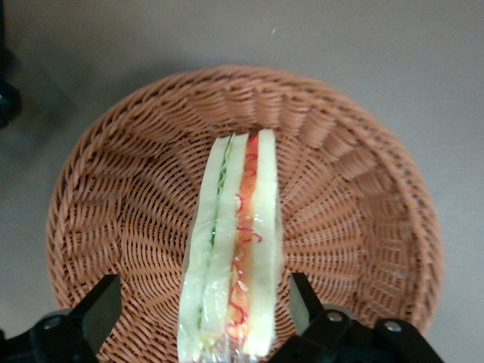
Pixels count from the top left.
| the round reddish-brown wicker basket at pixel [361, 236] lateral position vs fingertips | Right: 112 mm. |
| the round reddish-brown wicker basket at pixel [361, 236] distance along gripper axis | 83 mm. |
